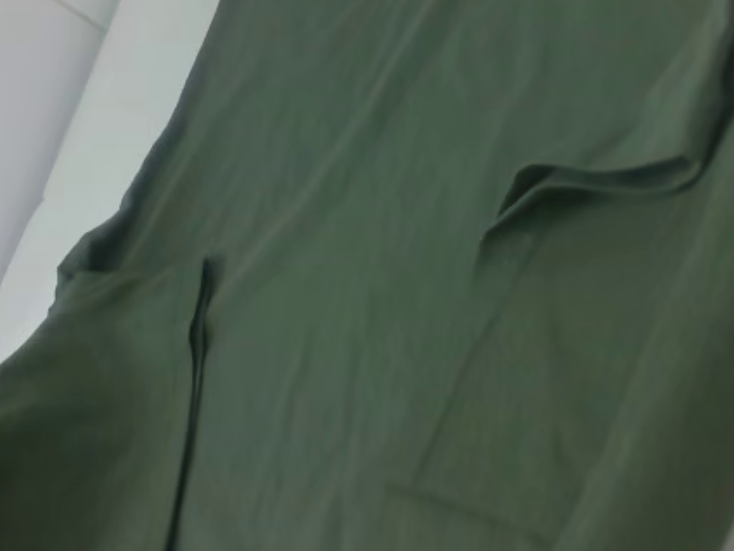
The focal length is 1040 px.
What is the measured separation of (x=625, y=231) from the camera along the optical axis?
319 millimetres

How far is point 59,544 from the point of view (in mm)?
508

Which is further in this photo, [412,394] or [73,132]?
[73,132]

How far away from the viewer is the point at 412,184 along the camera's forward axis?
424 millimetres

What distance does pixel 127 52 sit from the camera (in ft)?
3.260

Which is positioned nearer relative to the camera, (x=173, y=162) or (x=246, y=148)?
(x=246, y=148)

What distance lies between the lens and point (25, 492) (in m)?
0.515

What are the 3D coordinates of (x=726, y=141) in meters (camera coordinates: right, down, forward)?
(0.101, -0.038, 0.303)

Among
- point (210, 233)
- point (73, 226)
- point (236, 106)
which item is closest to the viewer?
point (210, 233)

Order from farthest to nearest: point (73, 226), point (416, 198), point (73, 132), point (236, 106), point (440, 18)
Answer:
point (73, 132)
point (73, 226)
point (236, 106)
point (440, 18)
point (416, 198)

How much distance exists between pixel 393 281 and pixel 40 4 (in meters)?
0.835

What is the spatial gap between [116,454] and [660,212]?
12.71 inches

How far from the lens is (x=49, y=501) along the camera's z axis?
0.516 metres

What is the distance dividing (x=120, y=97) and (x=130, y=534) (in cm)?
54.8

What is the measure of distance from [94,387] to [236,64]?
250mm

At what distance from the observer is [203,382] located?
50.1 centimetres

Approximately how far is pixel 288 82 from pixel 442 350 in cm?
28.3

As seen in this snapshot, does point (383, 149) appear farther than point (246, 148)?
No

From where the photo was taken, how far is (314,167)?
20.10 inches

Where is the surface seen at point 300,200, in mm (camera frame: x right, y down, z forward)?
(-32, -36, 506)

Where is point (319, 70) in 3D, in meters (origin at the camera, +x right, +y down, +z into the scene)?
(-0.026, -0.110, 0.565)

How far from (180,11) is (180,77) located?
0.117 metres

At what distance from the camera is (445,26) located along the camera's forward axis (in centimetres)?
46.6
